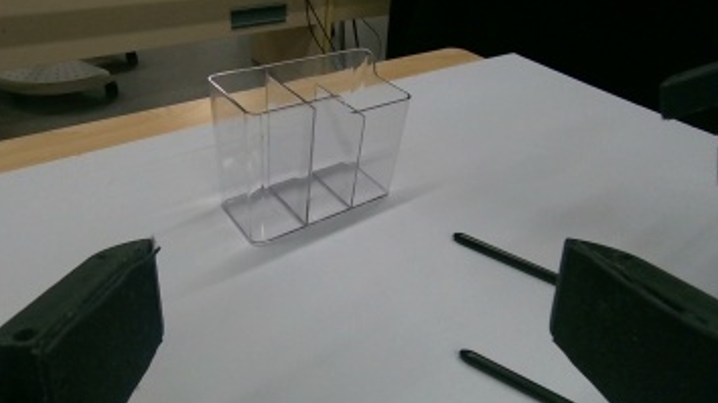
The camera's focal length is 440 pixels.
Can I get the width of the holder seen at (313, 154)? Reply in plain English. Edge to edge, the holder seen at (313, 154) spans 13.2 centimetres.
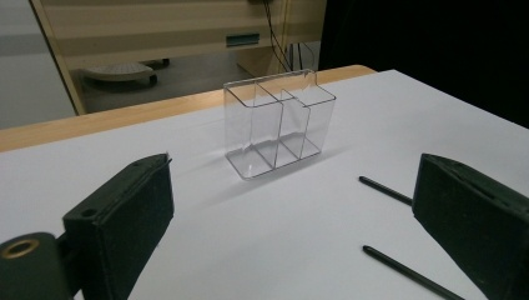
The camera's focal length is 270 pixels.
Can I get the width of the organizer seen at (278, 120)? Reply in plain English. Edge to edge, the organizer seen at (278, 120) spans 13.4 centimetres.
